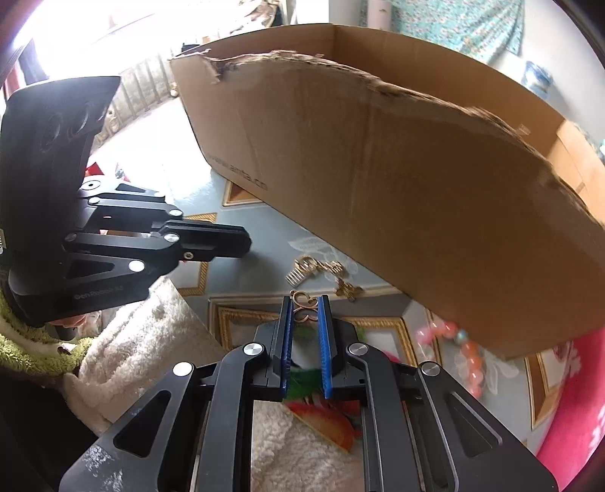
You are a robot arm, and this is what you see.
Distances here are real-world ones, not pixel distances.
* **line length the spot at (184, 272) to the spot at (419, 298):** 0.140 metres
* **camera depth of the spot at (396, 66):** 0.190 metres
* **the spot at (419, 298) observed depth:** 0.115 metres
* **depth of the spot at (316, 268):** 0.131 metres
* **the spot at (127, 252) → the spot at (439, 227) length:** 0.122 metres
